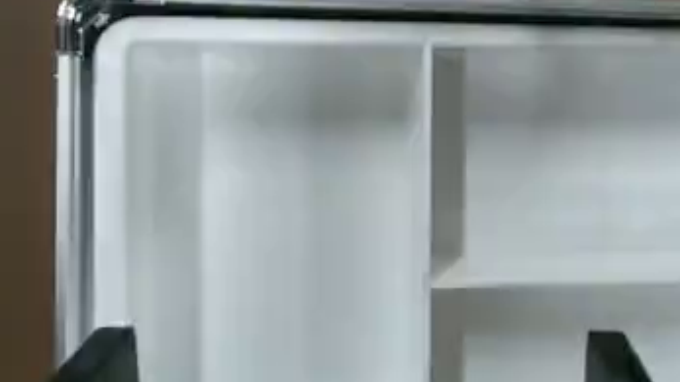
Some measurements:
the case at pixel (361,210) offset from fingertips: Left by 1 cm, up by 0 cm, forward by 8 cm
